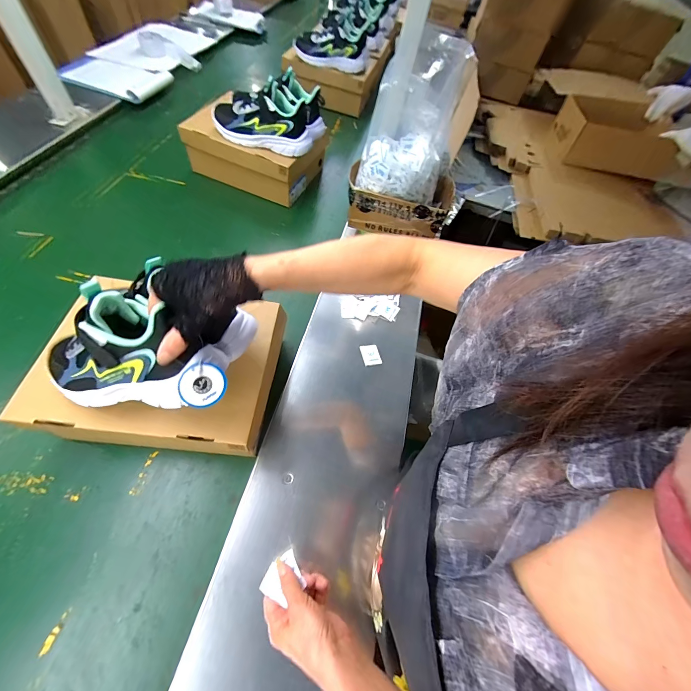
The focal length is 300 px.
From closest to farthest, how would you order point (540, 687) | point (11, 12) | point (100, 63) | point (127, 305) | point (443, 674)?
point (540, 687)
point (443, 674)
point (127, 305)
point (11, 12)
point (100, 63)

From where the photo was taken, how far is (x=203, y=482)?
490 millimetres

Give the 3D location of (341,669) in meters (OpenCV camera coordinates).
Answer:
(-0.004, 0.307, 0.288)

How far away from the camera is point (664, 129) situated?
1.126 m

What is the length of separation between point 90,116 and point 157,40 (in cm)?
58.5

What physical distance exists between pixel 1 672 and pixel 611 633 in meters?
0.626

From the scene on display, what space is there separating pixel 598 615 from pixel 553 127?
1.478m

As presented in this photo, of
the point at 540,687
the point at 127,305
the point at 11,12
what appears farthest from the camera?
the point at 11,12

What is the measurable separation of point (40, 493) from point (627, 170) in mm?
1723

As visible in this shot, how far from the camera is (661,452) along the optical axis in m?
0.128

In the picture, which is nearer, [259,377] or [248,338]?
[248,338]

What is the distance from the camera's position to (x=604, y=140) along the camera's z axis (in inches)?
38.02

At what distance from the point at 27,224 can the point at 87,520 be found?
0.773 m

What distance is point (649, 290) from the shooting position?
17.0 centimetres

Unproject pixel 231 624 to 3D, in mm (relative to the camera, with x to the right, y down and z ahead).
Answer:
(-144, 355, 386)

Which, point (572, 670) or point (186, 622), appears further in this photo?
point (186, 622)

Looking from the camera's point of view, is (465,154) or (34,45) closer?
(34,45)

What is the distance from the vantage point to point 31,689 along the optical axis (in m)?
0.353

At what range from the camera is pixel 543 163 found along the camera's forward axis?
1053mm

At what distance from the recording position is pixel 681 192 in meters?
1.069

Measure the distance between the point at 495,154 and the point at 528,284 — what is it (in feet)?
3.925

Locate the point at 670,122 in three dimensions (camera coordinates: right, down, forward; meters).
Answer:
(1.202, -0.825, 1.120)

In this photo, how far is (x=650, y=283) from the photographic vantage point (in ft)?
0.561
